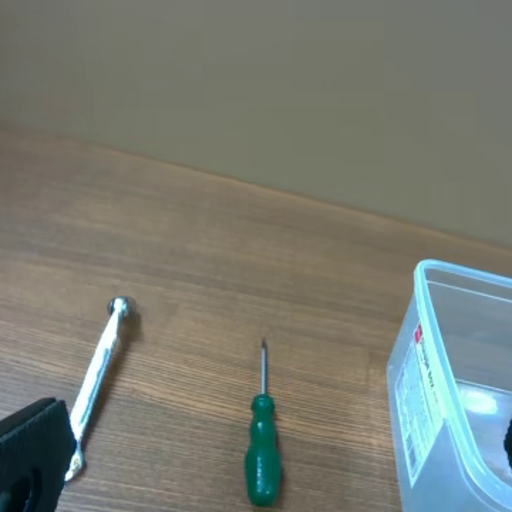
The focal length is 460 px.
- Please give the horizontal and the vertical move that line up the jaws with the screwdriver. Report lengths in cm. Leave out the unit. Use signs: + is left and up.
= 1.8, -14.5
- My fingers vs the silver wrench: how far apart, left to right? Report lengths in cm. Leave out the unit. Count left as positive.
= 12.4
- Should you shift left or right to be lined up with the thin metal shaft at (262, 339)?
= left
